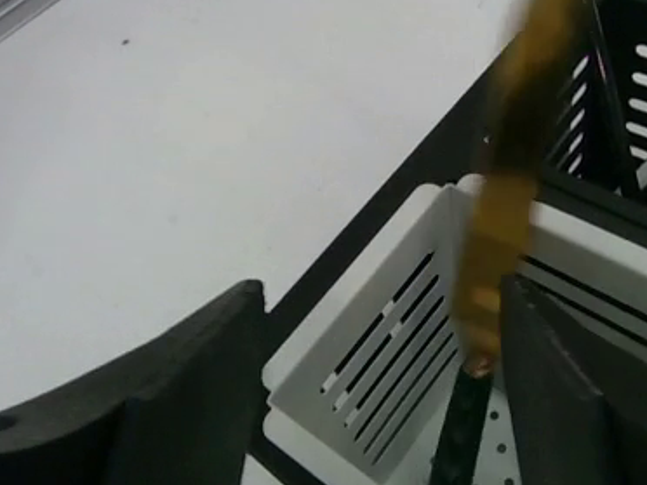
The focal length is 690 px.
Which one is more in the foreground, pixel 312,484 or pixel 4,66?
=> pixel 312,484
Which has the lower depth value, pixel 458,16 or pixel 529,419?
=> pixel 529,419
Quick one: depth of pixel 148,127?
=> 428 mm
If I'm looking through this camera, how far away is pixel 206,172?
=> 393 mm
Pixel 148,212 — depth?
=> 388 mm
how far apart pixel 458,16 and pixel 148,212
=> 220 mm
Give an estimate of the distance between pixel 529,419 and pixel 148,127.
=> 358 mm
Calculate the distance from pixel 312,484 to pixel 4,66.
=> 452 mm
